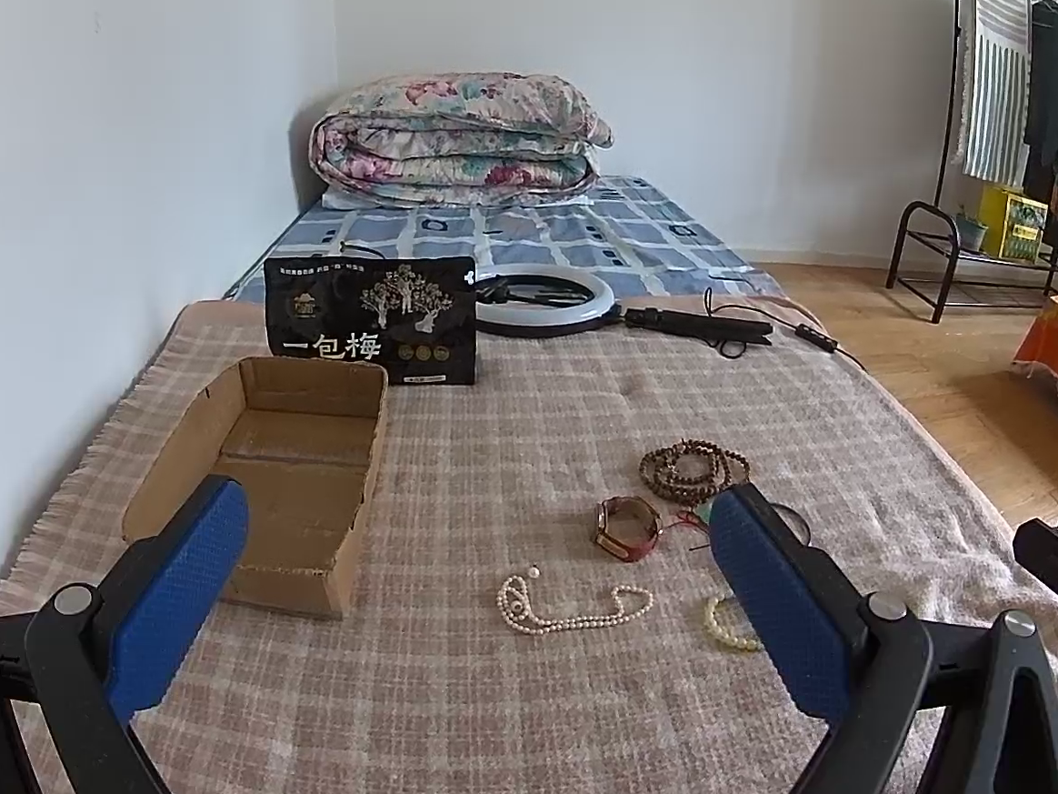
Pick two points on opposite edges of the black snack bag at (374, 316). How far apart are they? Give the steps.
Physical size ≈ 23.9 cm
Endpoints: (265, 310), (477, 323)
Size in the image = sqrt((477 - 265)^2 + (323 - 310)^2) = 212 px
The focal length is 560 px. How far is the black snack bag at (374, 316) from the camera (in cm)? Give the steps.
Depth = focal length * physical size / size in the image = 560 * 23.9 / 212 = 63.1 cm
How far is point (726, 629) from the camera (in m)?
0.333
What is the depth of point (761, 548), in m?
0.085
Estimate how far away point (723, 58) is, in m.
1.646
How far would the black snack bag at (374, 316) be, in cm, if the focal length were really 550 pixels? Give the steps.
Depth = focal length * physical size / size in the image = 550 * 23.9 / 212 = 62.0 cm
